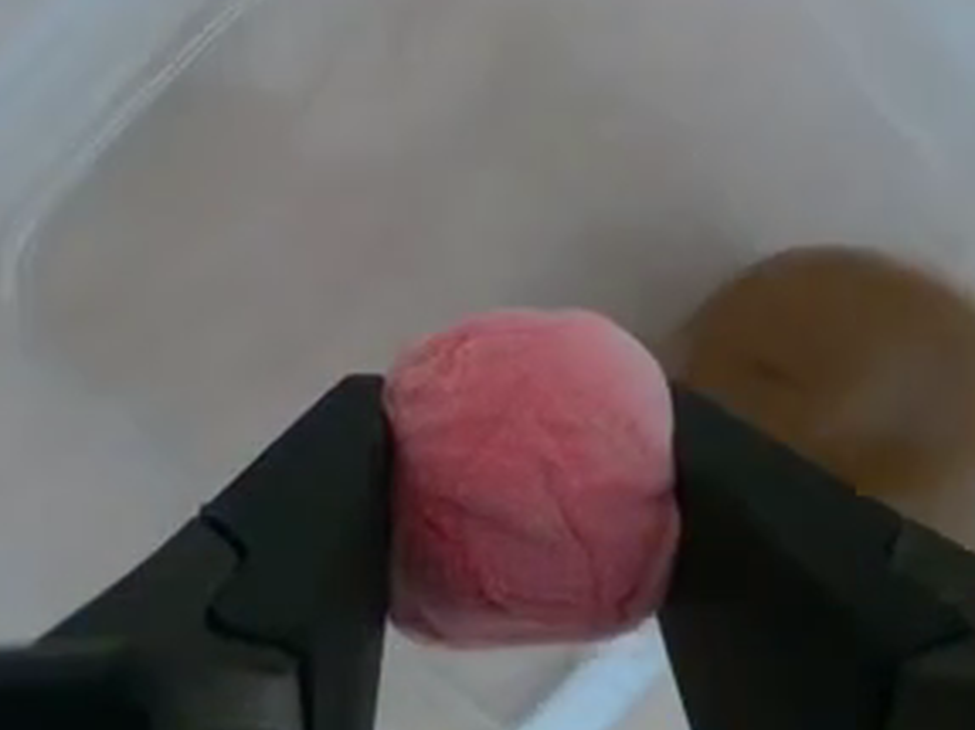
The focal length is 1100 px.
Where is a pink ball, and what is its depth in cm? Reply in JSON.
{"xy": [531, 392], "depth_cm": 9.1}
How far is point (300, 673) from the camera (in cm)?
6.1
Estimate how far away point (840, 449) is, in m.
0.171
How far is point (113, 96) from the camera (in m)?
0.139
